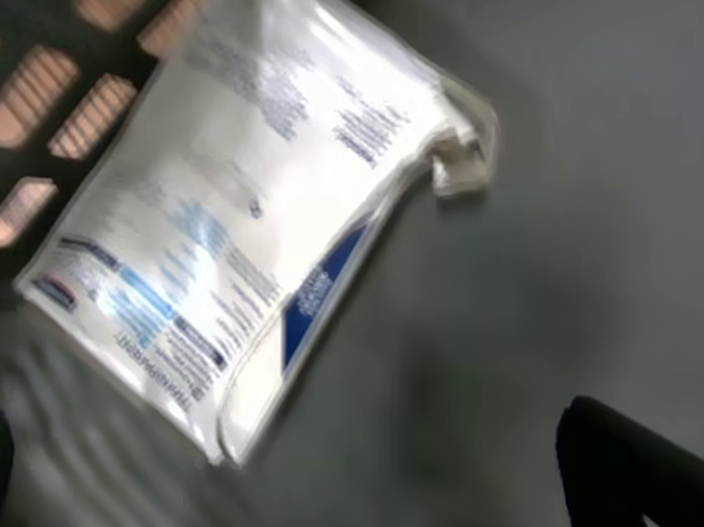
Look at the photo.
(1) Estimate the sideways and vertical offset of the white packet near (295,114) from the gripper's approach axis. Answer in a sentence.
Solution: The alignment correction needed for the white packet near (295,114) in the gripper frame is 0.2cm right and 4.1cm up.
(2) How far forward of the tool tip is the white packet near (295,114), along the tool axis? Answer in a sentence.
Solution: Projected onto the approach axis, the distance from the fingertips to the white packet near (295,114) comes to 6.3cm.
